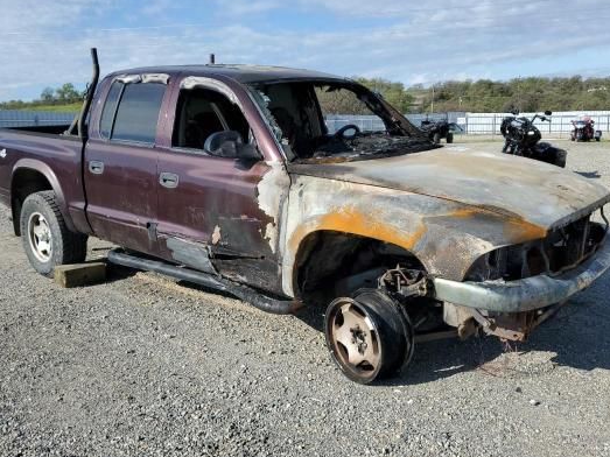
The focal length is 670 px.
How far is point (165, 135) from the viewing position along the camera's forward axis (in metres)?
5.10

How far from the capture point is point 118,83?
18.8ft

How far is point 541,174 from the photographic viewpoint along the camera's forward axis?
4.51 metres

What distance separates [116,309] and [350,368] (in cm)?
234

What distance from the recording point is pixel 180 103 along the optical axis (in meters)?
5.12

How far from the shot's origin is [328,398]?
12.8 feet

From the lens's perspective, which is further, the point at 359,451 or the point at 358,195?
the point at 358,195

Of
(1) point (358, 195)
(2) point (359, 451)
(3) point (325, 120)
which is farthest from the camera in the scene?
(3) point (325, 120)

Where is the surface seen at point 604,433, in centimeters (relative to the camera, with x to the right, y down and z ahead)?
(157, 107, 350)

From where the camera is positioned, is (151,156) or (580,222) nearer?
(580,222)

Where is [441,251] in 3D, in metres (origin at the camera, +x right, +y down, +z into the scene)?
(0.73, 0.12, 3.58)

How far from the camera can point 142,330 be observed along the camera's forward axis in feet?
16.4

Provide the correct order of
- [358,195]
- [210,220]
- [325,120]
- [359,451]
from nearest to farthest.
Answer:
[359,451] → [358,195] → [210,220] → [325,120]

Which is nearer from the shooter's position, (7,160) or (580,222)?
(580,222)

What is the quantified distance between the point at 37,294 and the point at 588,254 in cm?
457

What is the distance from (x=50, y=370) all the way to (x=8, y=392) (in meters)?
0.36

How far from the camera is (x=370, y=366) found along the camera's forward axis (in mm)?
4063

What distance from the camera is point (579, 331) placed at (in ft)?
16.1

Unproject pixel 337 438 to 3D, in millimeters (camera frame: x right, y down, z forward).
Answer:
(168, 1087, 3432)

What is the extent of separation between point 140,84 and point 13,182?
2.16m

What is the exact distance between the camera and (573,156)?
65.5 feet

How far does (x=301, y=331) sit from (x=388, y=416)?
146 cm

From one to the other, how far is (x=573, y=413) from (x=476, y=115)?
37.4 m
